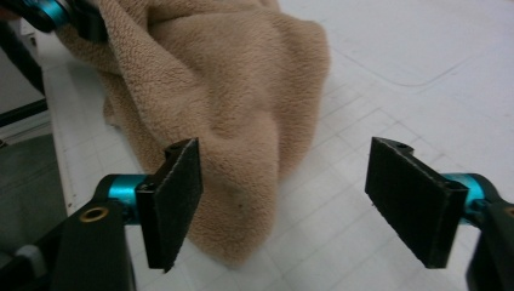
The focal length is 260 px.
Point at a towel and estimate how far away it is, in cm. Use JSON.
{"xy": [211, 66], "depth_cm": 15.4}
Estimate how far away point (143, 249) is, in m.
0.16
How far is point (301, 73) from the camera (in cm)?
15.6
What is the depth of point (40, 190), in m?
0.29
